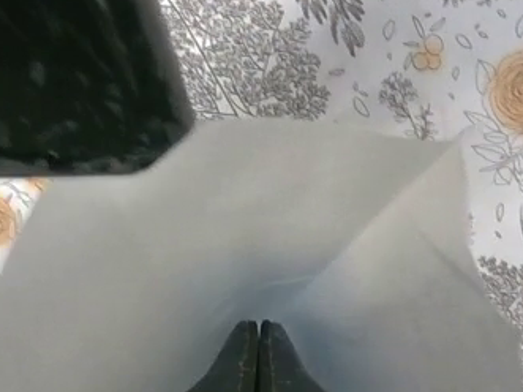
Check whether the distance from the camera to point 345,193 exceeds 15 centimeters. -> yes
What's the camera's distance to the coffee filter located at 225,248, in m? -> 0.314 meters from the camera.
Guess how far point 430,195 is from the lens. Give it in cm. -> That's 31.4 centimeters.
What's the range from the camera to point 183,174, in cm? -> Roughly 31.8 centimeters from the viewpoint.
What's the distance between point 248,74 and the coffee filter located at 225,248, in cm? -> That's roughly 8.8 centimeters.
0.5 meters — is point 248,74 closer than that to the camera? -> yes
